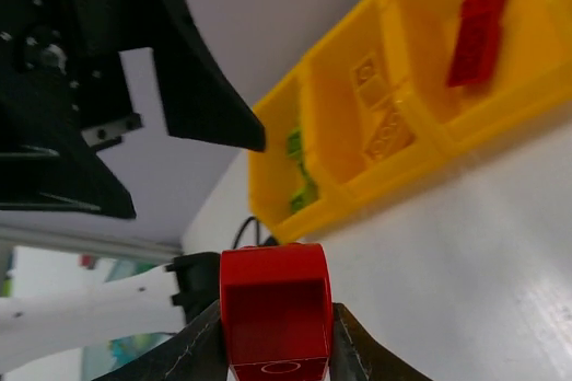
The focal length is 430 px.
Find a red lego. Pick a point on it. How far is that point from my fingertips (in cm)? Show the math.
Where the fingertips would meet: pixel (280, 309), depth ≈ 14.9 cm
Red lego: pixel (273, 288), depth ≈ 12.4 cm
Ahead = object depth - fingertip depth = 12.4 - 14.9 = -2.5 cm
Right of the fingertips ≈ -0.1 cm
Down from the fingertips ≈ -0.9 cm
Straight-line distance = √(ahead² + right² + down²) = √((-2.5)² + (-0.1)² + (-0.9)²) = 2.7 cm
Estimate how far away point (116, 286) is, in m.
0.46
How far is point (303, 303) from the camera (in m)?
0.12
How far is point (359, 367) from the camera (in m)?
0.09
